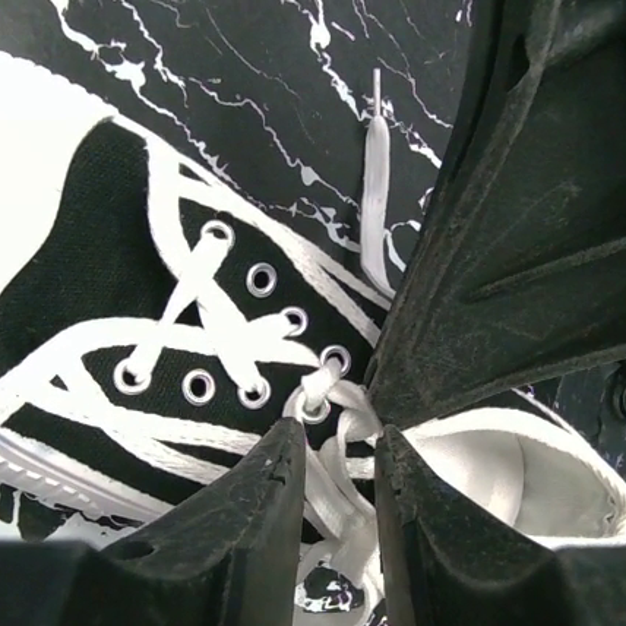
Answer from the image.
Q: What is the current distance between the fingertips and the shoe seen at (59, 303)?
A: 7.1 centimetres
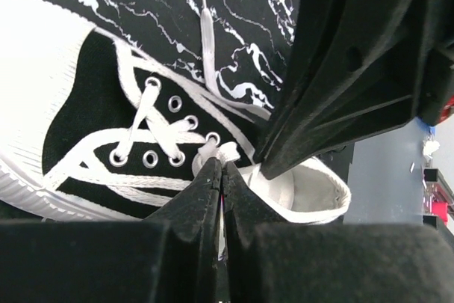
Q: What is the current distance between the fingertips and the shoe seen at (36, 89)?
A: 8.4 centimetres
